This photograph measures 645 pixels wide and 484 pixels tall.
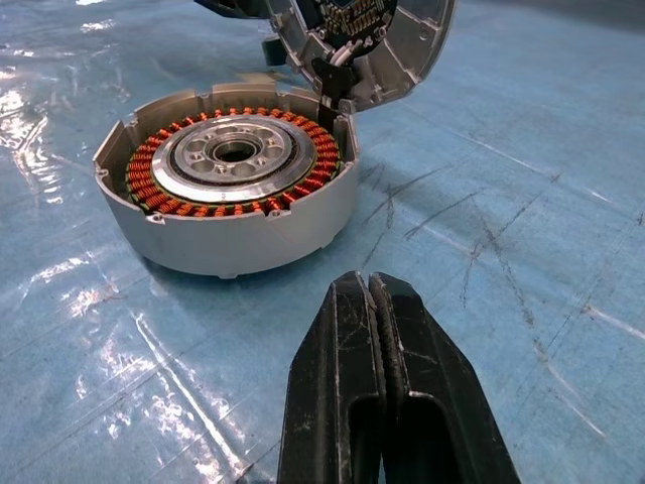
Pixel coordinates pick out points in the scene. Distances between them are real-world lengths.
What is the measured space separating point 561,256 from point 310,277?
3.65 inches

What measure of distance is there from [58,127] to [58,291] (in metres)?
0.132

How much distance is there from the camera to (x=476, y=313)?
129mm

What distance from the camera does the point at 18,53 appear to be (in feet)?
1.019

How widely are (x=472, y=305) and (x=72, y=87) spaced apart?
0.282 meters

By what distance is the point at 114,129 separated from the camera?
0.487 ft

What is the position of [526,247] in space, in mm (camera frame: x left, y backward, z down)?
(-78, -149, 1)

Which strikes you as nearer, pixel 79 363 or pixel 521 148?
pixel 79 363

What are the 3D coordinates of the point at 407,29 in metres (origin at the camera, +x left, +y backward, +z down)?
(-0.027, -0.120, -0.065)

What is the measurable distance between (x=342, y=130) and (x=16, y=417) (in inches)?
5.59

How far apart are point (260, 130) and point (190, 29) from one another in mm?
260

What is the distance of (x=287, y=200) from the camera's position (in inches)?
5.16

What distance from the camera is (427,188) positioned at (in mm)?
177

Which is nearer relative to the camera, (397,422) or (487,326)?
(397,422)

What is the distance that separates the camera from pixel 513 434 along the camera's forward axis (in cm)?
10.2

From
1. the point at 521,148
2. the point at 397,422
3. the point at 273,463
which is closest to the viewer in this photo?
the point at 397,422

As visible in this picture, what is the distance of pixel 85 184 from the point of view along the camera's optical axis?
187 millimetres

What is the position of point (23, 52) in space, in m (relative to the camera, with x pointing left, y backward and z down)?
(0.234, -0.313, -0.153)

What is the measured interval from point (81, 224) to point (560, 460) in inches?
7.26

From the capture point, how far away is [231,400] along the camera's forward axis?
0.111 m

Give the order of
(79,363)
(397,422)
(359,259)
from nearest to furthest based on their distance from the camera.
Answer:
(397,422), (79,363), (359,259)

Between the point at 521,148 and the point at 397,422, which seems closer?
the point at 397,422

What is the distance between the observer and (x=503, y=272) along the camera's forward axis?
14.1 centimetres
